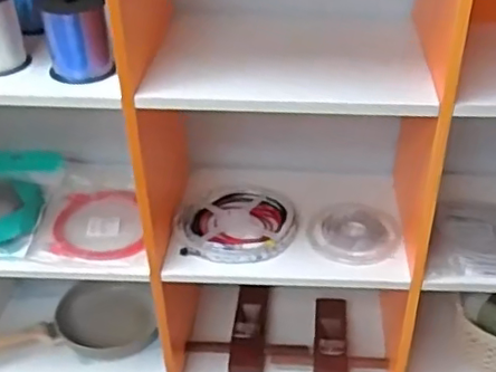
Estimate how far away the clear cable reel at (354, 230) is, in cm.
109.6
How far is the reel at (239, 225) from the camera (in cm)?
110.1
